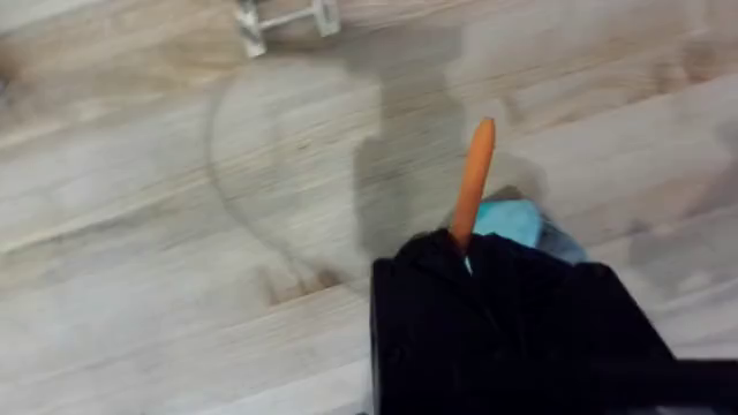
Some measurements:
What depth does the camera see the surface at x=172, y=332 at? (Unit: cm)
About 44.2 cm

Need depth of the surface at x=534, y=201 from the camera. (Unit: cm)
About 43.4 cm

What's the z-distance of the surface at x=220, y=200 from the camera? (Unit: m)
About 0.416 m

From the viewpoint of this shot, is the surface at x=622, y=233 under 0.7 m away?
Yes

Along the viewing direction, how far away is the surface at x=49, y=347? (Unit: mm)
About 438 mm

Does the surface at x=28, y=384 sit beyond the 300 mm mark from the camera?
Yes

